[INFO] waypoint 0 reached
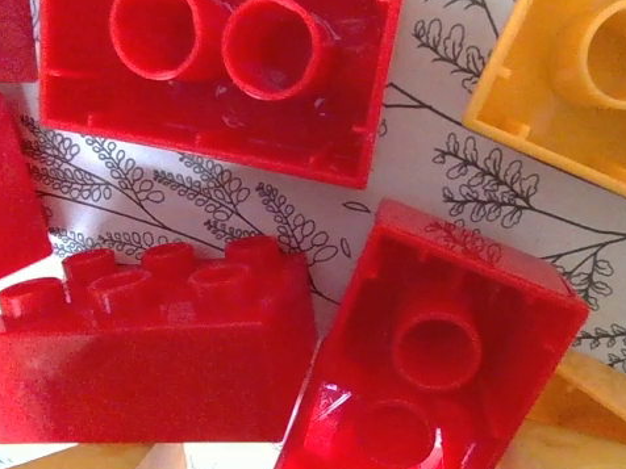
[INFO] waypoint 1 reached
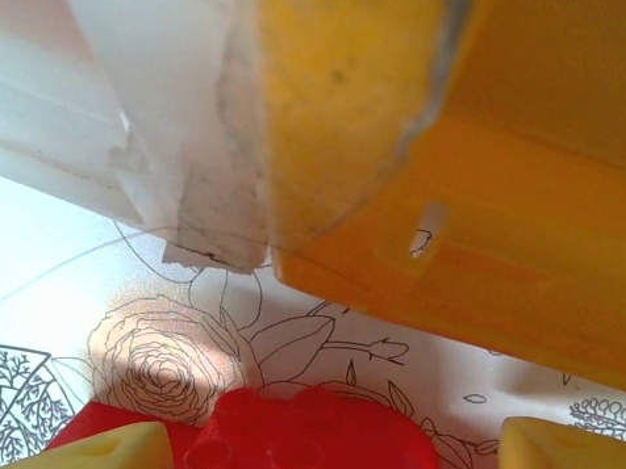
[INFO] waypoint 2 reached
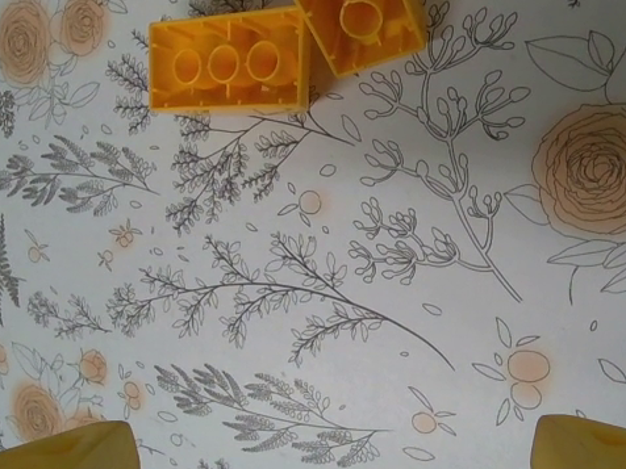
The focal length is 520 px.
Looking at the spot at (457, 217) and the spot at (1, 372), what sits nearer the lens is the spot at (457, 217).
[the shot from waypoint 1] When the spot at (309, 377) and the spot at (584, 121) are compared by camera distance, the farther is the spot at (309, 377).
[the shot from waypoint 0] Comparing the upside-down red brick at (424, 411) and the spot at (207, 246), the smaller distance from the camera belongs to the upside-down red brick at (424, 411).
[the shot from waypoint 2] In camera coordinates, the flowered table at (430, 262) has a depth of 174 millimetres.
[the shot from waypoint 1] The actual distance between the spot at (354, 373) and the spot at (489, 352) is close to 27 millimetres.
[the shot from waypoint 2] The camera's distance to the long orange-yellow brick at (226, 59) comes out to 182 millimetres.
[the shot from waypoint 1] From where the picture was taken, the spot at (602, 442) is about 76 millimetres away.
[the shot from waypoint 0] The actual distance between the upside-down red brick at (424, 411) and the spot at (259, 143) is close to 48 millimetres.
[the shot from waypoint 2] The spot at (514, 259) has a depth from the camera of 162 millimetres.
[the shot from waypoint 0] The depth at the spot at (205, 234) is 100 millimetres.
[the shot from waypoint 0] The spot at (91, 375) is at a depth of 74 millimetres.
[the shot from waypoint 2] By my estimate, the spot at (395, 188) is 178 millimetres from the camera.
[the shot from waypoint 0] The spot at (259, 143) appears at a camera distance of 76 millimetres.
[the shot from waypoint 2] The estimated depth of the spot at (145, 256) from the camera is 231 millimetres.
